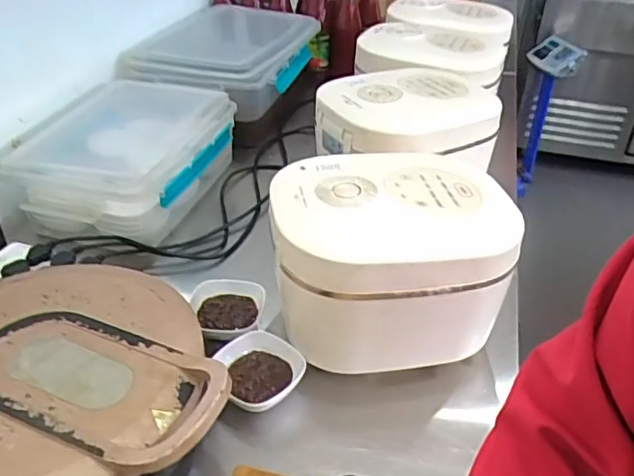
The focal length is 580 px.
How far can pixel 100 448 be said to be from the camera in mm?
509

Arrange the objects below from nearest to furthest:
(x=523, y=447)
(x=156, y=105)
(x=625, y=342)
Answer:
1. (x=625, y=342)
2. (x=523, y=447)
3. (x=156, y=105)

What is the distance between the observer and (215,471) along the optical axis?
618 millimetres

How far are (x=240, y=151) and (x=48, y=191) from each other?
0.408 meters

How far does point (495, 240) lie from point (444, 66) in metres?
0.540

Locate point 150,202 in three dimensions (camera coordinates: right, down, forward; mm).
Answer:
(-247, -52, 871)

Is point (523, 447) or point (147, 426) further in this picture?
point (147, 426)

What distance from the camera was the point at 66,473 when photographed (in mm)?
493

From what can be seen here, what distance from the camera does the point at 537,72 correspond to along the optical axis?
2.473 m

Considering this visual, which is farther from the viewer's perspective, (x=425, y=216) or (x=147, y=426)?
(x=425, y=216)

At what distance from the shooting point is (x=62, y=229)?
0.926 m

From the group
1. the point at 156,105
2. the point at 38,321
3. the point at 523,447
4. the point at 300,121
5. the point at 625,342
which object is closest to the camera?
the point at 625,342

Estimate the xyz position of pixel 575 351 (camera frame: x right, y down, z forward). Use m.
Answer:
(0.147, 0.064, 0.327)

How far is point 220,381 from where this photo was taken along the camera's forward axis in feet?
1.790

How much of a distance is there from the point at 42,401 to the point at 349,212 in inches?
13.93

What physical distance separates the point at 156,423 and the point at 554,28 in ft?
8.144

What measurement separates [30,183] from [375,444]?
1.971 feet

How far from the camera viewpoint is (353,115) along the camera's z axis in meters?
0.847

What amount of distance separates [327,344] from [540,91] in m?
2.292

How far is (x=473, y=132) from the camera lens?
2.949 ft

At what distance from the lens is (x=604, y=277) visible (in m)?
0.323

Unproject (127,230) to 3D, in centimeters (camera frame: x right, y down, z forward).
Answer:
(-29.1, -1.1, 89.6)

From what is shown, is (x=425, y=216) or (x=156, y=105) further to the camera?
(x=156, y=105)
